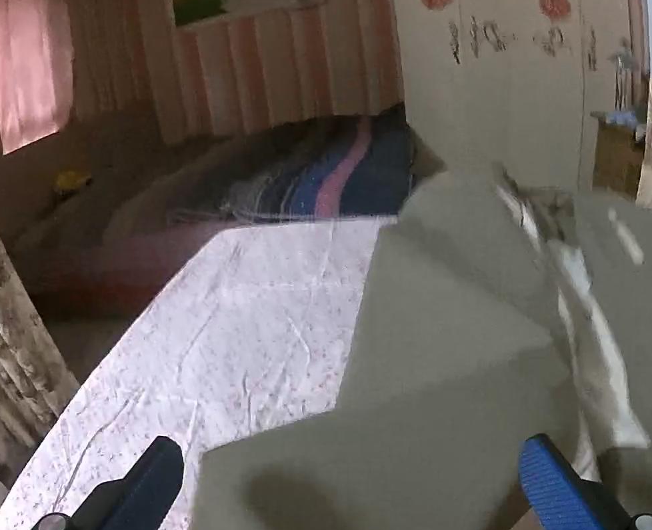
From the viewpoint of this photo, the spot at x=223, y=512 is 11.4 cm away.
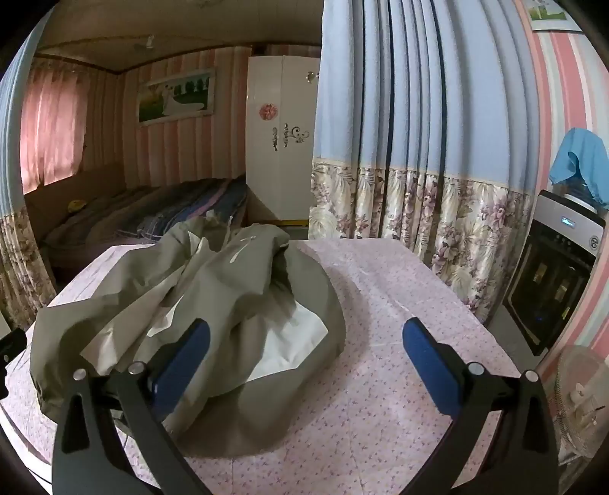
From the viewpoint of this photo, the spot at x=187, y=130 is 271.9 cm away.
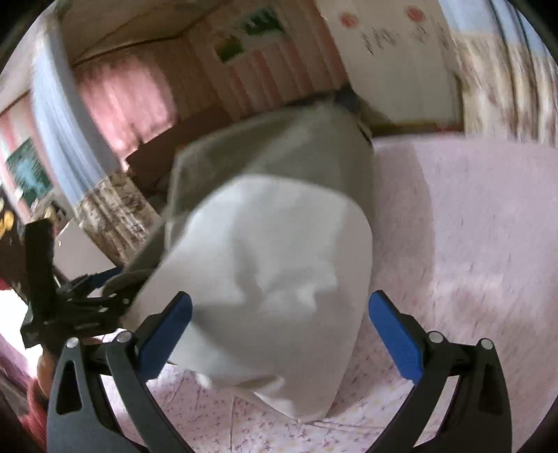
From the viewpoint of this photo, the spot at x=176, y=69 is 234.0 cm away.
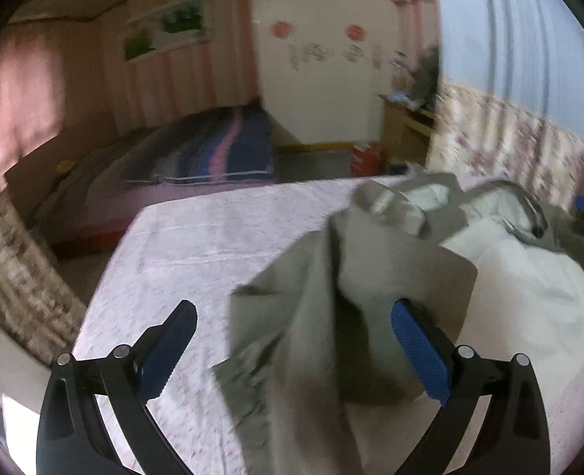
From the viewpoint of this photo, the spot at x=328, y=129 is 240.2 cm away.
